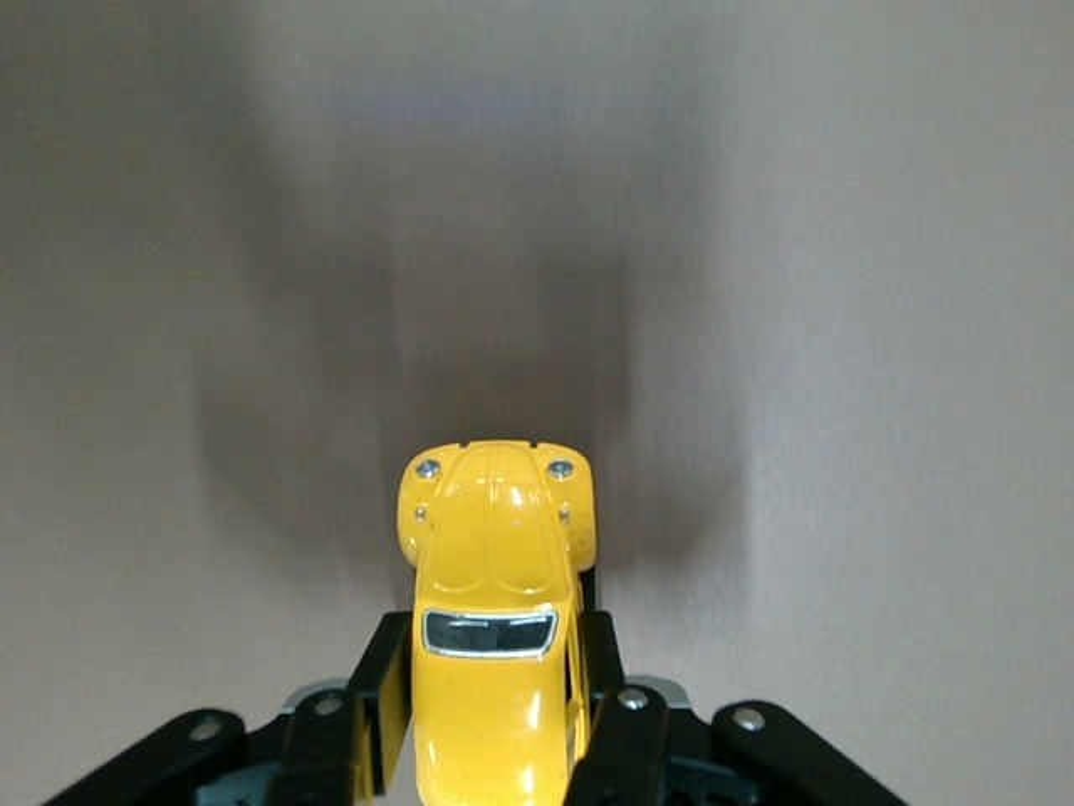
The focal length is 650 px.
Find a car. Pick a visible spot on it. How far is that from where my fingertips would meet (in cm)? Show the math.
Where the fingertips would meet: at (498, 642), depth ≈ 16.4 cm
Car: at (494, 625), depth ≈ 13.6 cm
Forward = object depth - fingertip depth = 13.6 - 16.4 = -2.8 cm
Right of the fingertips ≈ 0.1 cm
Down from the fingertips ≈ -1.4 cm
Total distance = √(forward² + right² + down²) = √((-2.8)² + 0.1² + (-1.4)²) = 3.1 cm
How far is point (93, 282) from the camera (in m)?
0.166
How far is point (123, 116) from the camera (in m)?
0.159
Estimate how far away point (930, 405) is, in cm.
15.6
